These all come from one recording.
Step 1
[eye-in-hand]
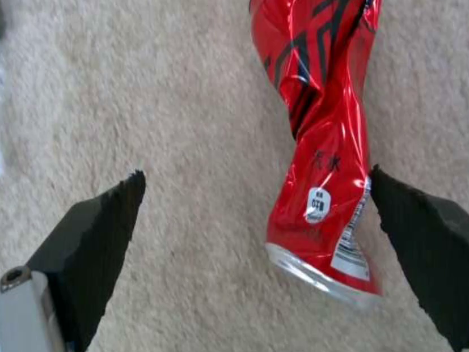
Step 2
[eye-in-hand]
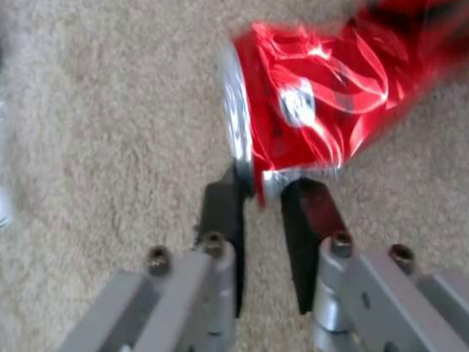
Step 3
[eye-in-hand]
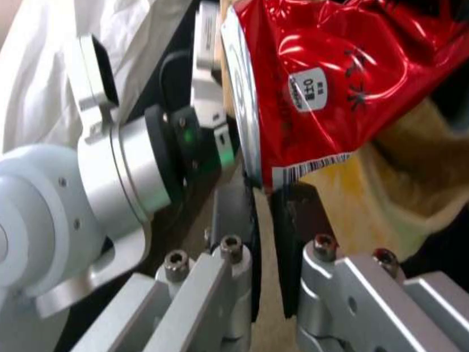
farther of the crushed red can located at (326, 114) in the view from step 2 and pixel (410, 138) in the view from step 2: pixel (410, 138) in the view from step 2
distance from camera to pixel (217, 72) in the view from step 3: 0.24 meters
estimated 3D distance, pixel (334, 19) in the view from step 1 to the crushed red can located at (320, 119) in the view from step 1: 0.03 meters
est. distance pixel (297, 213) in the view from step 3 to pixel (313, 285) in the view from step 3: 0.02 meters
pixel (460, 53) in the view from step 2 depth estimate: 0.10 meters
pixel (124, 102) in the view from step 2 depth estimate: 0.18 meters
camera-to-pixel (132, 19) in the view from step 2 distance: 0.18 meters
